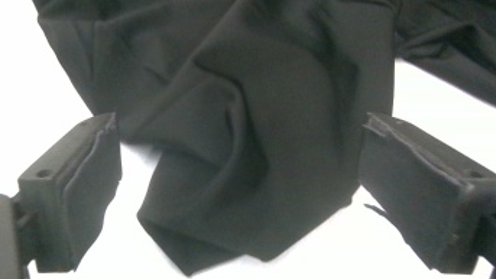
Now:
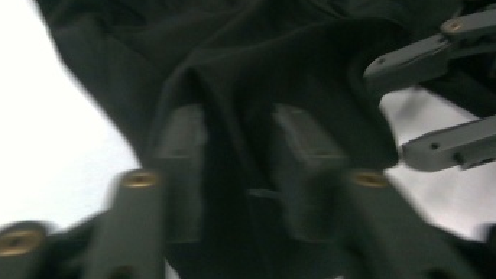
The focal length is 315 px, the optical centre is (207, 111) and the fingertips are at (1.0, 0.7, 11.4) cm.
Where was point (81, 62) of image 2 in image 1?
[72, 55]
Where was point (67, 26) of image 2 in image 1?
[57, 20]
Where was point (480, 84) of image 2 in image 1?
[474, 62]
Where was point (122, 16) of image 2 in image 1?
[112, 8]
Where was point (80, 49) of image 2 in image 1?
[70, 43]
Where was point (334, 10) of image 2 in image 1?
out of view
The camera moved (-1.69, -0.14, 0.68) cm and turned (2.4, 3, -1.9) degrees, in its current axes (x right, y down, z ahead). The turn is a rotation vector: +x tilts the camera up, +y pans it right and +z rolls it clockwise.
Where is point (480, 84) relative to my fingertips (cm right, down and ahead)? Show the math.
Same point in image 1: (474, 62)
Lens distortion: small
Corrected for the turn = (474, 62) rotated by (-2.4, -3, 1.9) degrees = (447, 85)
Parallax in x = 447 − 480 = -33 px
Pixels from centre = 447 − 207 = 240 px
Depth = (focal length × move right − pixels from centre × move ahead) / parallax = (315 × (-1.69) − 240 × 0.68) / (-33) = (-532.35 − 163.2) / (-33) = -695.55 / (-33) = 21.1 cm
Right of the camera ≈ 18.6 cm
Down from the camera ≈ -1.8 cm
Offset = (right, down, depth) − fingertips = (18.6, -1.8, 21.1) − (1.0, 0.7, 11.4) = (17.6, -2.5, 9.7) cm
Would the fingertips close on that exact spot? no
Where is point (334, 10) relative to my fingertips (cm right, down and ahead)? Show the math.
Same point in image 1: out of view, so can't triangulate
Estimated depth ≈ 24.1 cm
Right of the camera = (x − centre x) × depth / focal length = (334 − 207) × 24.1 / 315 = 9.7 cm
Down from the camera = (y − centre y) × depth / focal length = (10 − 111) × 24.1 / 315 = -7.7 cm
Offset = (right, down, depth) − fingertips = (9.7, -7.7, 24.1) − (1.0, 0.7, 11.4) = (8.7, -8.4, 12.7) cm
Would the fingertips close on that exact spot? no
